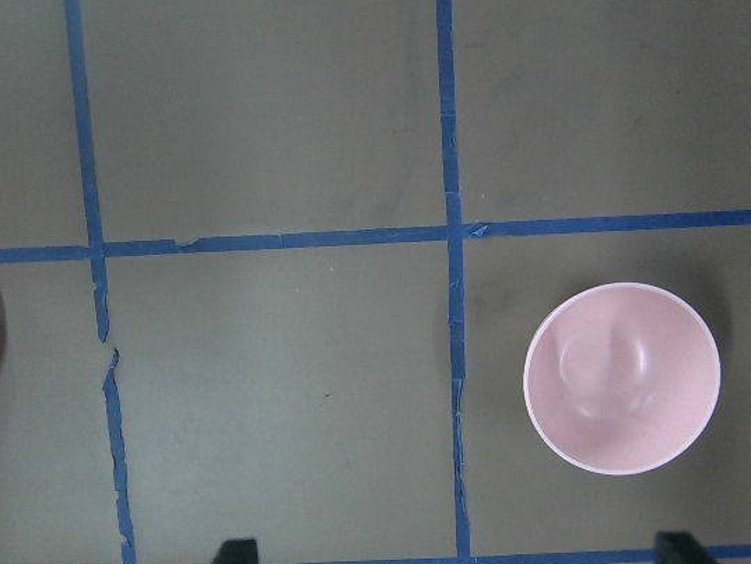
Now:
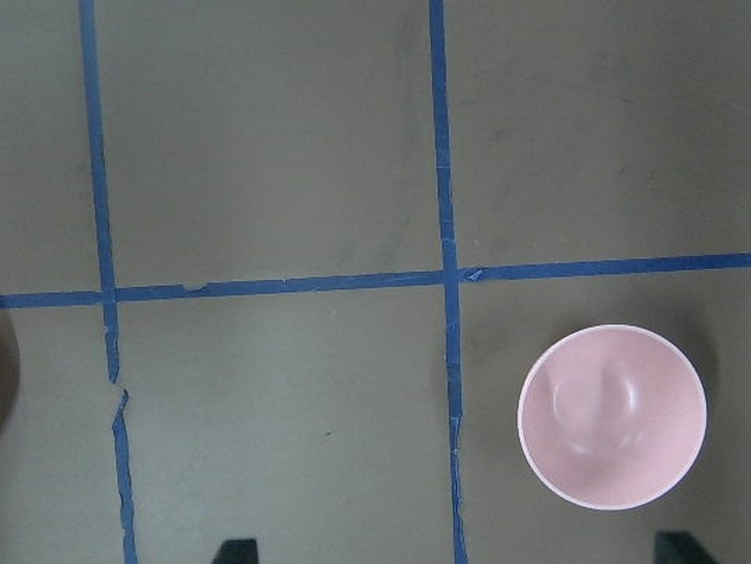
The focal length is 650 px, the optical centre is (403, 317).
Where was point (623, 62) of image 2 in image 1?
[640, 2]
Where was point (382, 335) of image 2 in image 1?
[382, 293]
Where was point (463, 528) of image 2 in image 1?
[465, 492]
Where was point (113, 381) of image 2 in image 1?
[103, 340]
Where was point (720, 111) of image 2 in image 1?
[743, 56]
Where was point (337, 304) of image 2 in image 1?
[336, 260]
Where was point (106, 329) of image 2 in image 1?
[95, 286]
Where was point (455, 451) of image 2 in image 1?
[457, 414]
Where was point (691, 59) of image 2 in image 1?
[714, 0]
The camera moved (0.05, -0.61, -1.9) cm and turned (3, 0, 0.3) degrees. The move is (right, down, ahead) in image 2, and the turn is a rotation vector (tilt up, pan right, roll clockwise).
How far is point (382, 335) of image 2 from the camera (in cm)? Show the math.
Same point in image 1: (382, 293)
Lens distortion: small
Corrected for the turn = (382, 293) rotated by (-3, 0, -0.3) degrees = (382, 327)
Parallax in y = 327 - 335 = -8 px, too small to triangulate
Depth ≈ 46.0 cm
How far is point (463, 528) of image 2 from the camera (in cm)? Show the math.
Same point in image 1: (465, 492)
Lens distortion: small
Corrected for the turn = (465, 492) rotated by (-3, 0, -0.3) degrees = (467, 529)
Parallax in x = 467 - 463 = 4 px, too small to triangulate
Depth ≈ 47.3 cm
